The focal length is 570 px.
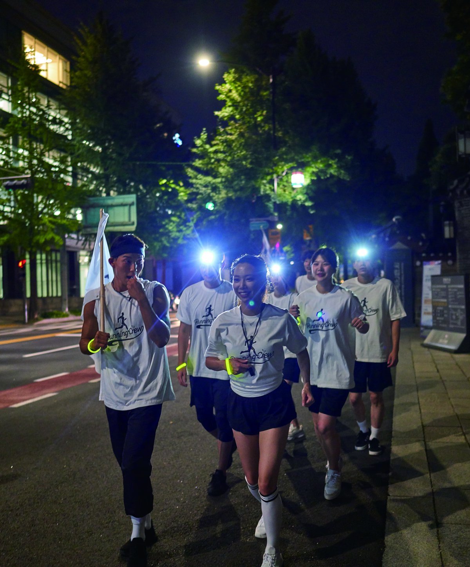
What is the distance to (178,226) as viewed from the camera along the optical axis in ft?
109

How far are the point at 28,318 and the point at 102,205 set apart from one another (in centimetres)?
934

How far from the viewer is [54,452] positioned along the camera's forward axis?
6.02 metres

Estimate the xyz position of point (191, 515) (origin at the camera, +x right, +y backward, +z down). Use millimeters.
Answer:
(-323, -4270, 1728)

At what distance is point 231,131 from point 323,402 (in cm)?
2661

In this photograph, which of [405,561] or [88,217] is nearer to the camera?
[405,561]

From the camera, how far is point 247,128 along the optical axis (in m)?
29.0

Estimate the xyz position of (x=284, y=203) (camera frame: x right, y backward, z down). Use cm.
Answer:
(265, -3084, -431)

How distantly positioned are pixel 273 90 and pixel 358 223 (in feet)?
55.0

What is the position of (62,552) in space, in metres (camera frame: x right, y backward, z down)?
(-1.10, -3.64, 1.71)

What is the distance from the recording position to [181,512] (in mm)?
4328

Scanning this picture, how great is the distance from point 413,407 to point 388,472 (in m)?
2.60

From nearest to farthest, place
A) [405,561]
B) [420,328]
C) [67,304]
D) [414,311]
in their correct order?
[405,561]
[420,328]
[414,311]
[67,304]

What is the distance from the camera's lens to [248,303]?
12.1 ft

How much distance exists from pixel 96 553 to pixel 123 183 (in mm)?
29523

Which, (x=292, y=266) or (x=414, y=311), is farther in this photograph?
(x=292, y=266)

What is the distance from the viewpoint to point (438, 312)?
14484 mm

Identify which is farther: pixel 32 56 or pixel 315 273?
pixel 32 56

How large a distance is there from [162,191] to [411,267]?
1713 cm

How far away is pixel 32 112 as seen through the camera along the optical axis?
28438 millimetres

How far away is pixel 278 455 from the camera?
346cm

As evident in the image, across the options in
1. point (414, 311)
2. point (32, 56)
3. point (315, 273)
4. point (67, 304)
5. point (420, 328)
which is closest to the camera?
point (315, 273)

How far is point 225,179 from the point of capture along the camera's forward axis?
2717cm
